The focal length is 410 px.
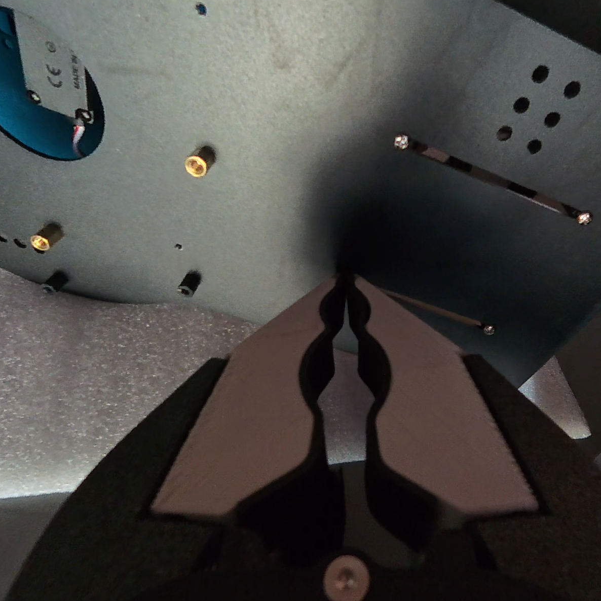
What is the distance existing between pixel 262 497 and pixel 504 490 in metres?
0.039

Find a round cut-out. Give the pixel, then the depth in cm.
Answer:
(17,84), 13.2 cm

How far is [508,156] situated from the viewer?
114mm

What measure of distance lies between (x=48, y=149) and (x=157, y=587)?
0.440 feet

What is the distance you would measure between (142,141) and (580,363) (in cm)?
23.8

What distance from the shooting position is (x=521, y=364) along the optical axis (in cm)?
16.0

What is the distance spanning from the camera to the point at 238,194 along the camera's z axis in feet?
0.461

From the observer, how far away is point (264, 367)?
3.67 inches

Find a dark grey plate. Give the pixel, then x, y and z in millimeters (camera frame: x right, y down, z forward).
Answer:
(287, 83), at (-3, -59, 116)

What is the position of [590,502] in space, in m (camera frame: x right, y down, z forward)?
(0.046, 0.032, 0.058)

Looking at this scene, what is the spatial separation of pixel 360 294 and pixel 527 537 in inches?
3.00

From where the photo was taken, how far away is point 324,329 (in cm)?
10.4

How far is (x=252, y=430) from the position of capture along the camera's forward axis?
0.254 feet

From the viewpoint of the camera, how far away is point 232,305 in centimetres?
17.6

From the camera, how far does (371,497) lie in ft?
0.249

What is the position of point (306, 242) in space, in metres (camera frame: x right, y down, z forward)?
(0.003, -0.020, 0.147)
